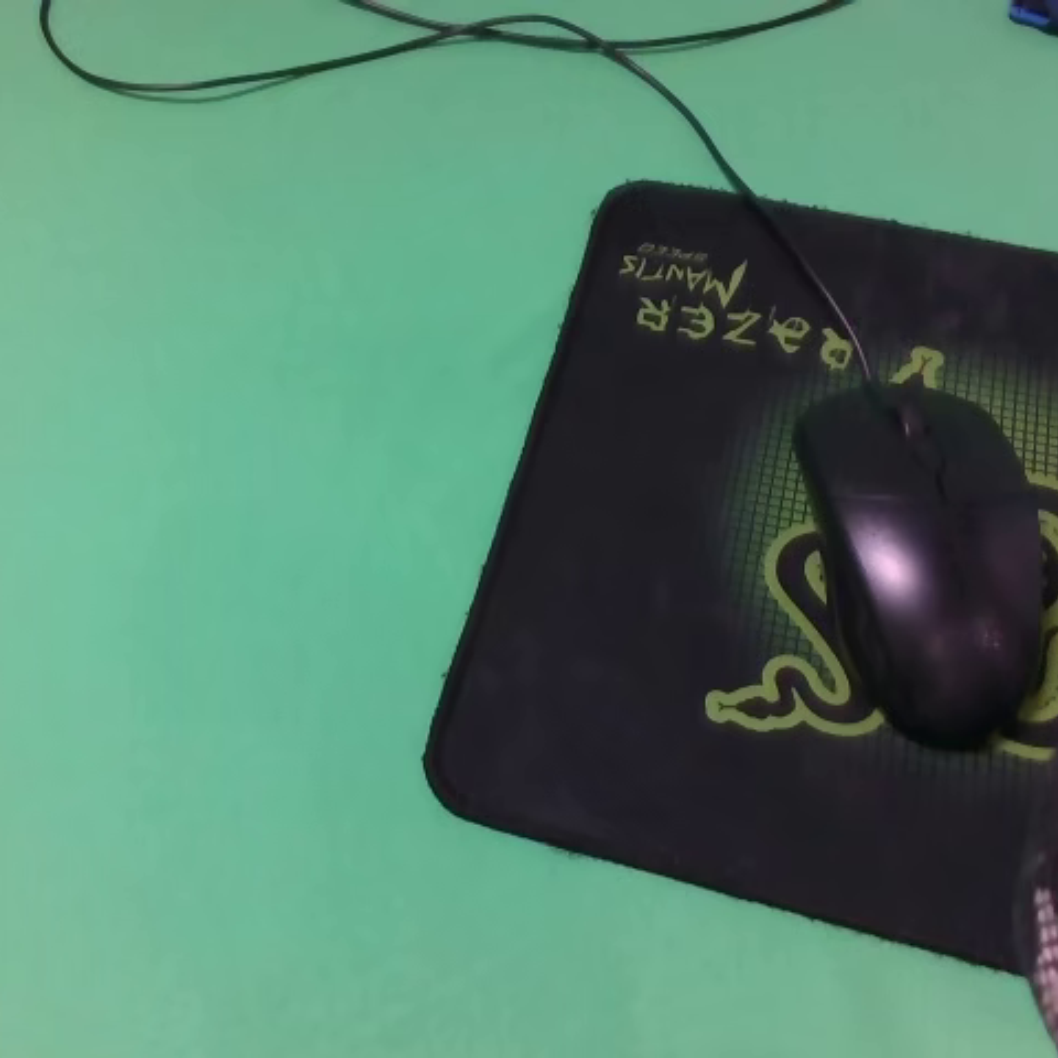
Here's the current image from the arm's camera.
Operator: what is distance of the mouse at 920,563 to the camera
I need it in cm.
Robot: 35.9
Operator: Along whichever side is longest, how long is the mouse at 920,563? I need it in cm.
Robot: 11.0
